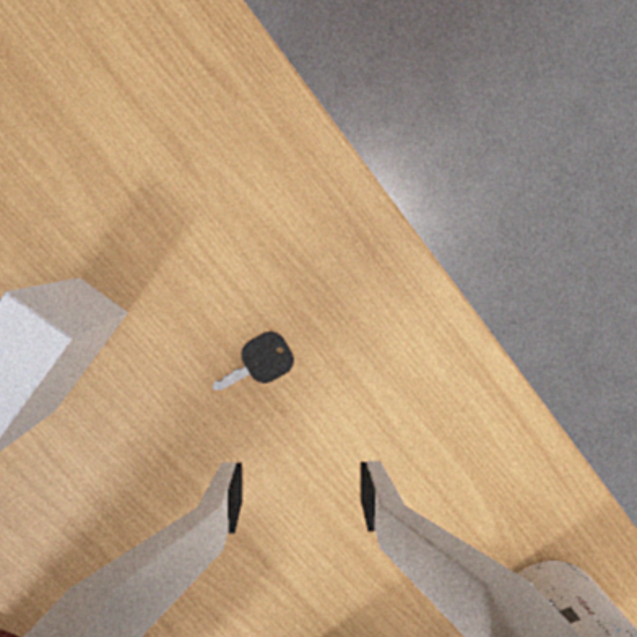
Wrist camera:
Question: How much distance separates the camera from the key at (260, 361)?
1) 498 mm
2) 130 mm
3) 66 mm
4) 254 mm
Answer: 4)

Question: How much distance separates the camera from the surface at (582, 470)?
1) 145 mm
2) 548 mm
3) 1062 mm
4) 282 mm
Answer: 4)

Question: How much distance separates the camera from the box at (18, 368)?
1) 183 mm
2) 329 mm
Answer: 1)

